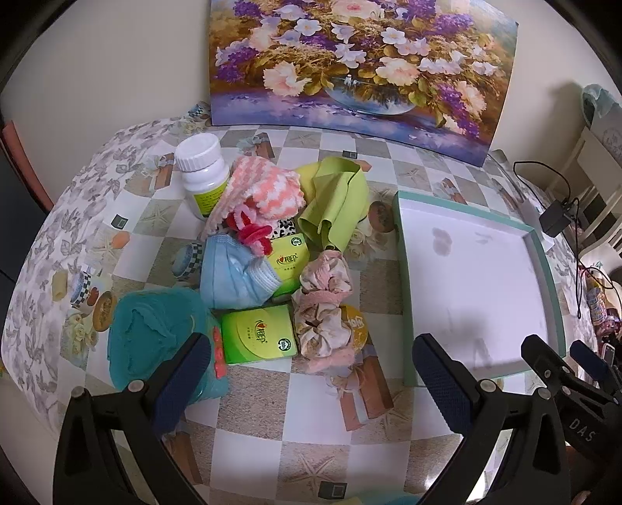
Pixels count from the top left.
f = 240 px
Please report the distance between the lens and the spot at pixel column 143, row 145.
38.6cm
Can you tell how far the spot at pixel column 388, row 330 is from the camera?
22.8cm
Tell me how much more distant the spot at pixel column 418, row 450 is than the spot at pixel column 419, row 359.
6.5cm
